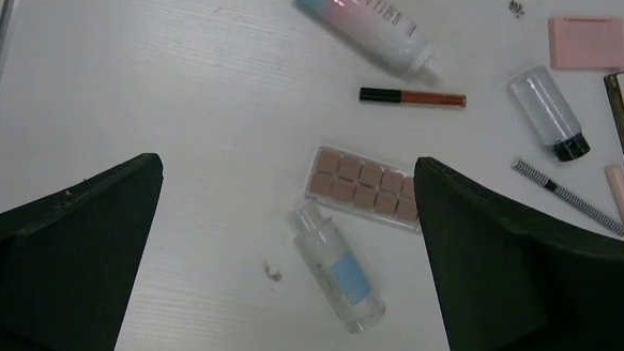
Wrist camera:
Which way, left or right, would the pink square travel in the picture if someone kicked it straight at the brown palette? Left
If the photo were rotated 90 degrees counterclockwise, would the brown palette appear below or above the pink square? Below
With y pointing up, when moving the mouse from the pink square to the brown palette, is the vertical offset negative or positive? Negative
